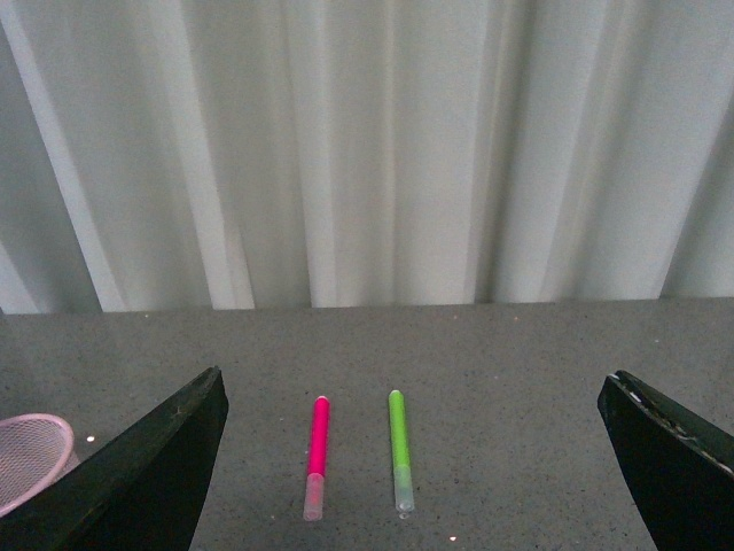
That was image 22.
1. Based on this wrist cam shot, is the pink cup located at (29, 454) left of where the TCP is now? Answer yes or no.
Yes.
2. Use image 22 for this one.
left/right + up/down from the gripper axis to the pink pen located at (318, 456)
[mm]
Left by 54 millimeters, down by 281 millimeters.
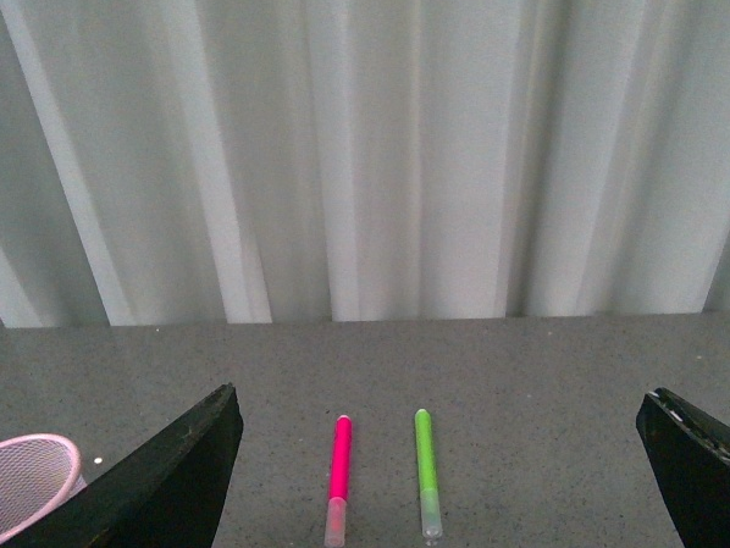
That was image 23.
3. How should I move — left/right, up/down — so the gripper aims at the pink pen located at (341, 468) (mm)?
Left by 53 millimeters, down by 281 millimeters.
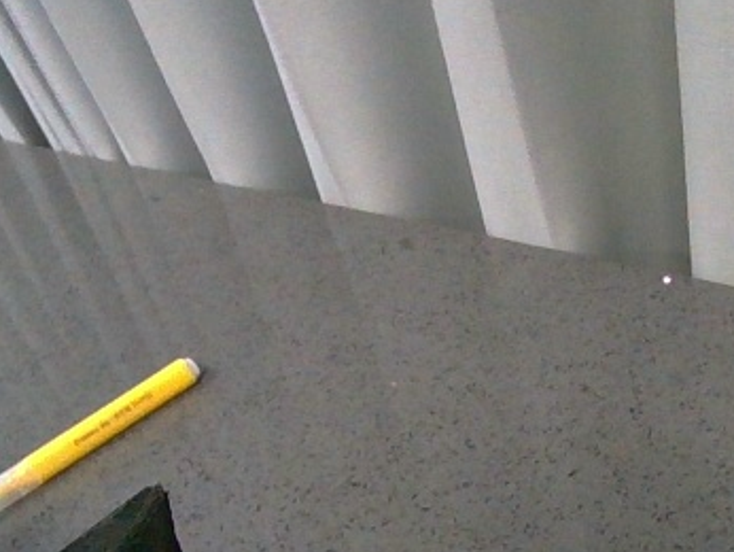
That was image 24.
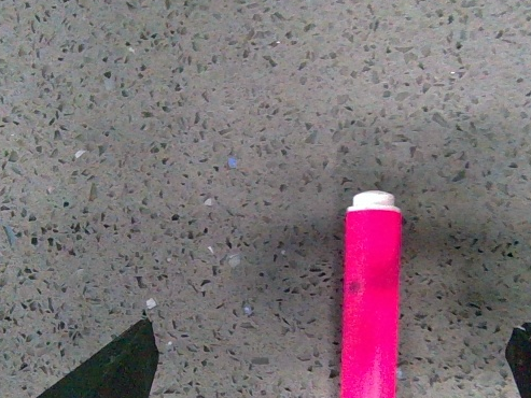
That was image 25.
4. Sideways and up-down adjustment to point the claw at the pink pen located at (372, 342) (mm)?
Right by 15 millimeters, down by 15 millimeters.
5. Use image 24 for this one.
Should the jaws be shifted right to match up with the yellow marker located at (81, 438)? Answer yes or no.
No.
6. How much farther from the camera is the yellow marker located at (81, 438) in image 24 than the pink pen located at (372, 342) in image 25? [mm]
329 millimeters.
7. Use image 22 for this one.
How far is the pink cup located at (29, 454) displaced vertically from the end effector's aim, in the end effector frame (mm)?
Down by 215 millimeters.
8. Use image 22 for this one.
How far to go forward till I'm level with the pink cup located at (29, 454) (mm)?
154 millimeters.
